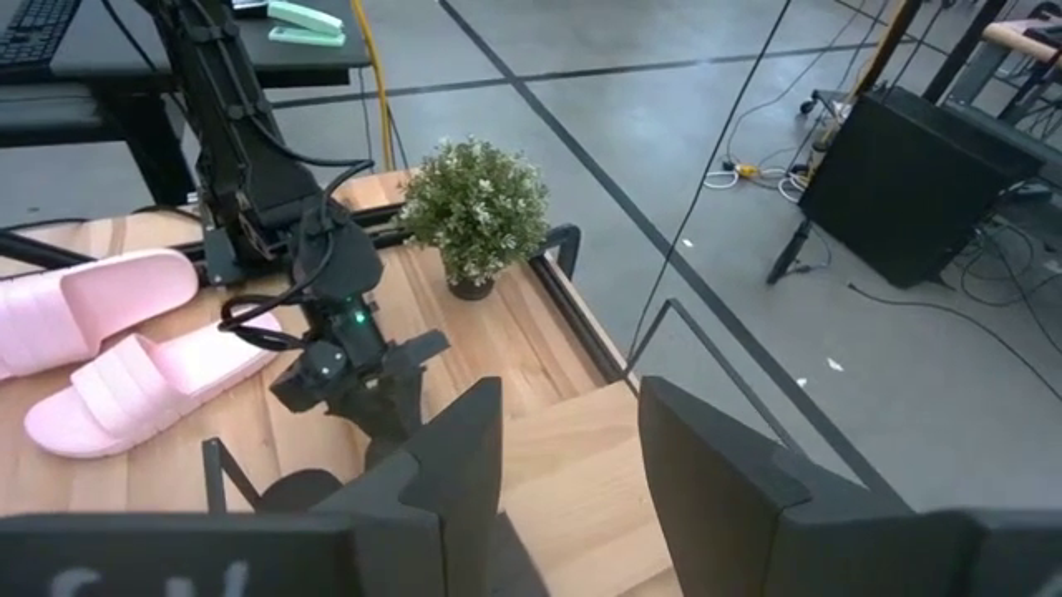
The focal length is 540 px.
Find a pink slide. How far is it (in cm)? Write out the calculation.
Pixel: (150, 380)
Endpoints: (119, 342), (170, 423)
Span in pixels = √((170 - 119)² + (423 - 342)²) = 96 px
Actual span ≈ 10.4 cm
Distance = focal length × actual span / span in pixels = 540 × 10.4 / 96 = 58.5 cm
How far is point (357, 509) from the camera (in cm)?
5.7
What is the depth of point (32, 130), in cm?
82.8
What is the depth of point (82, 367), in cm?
56.3
